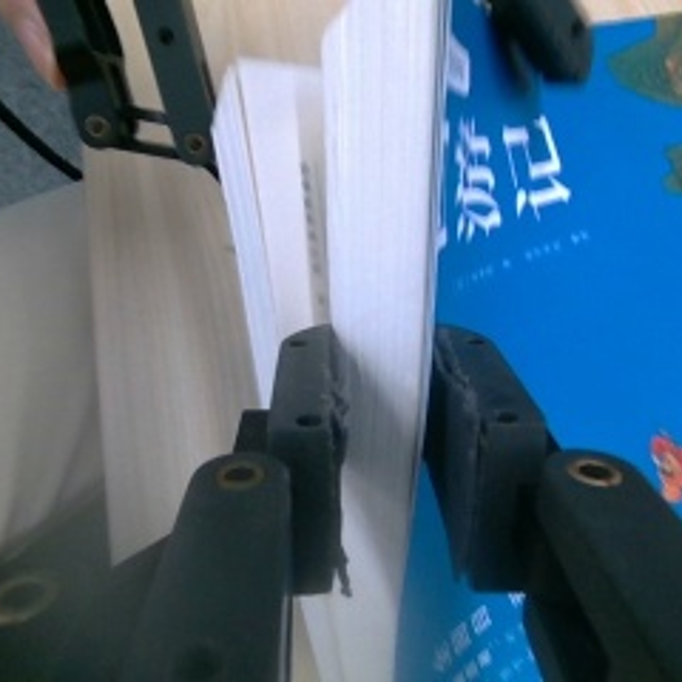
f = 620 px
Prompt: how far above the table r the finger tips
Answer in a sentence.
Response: The tips are 13.2 cm up.

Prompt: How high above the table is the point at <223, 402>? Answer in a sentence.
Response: It's 0.0 cm up.

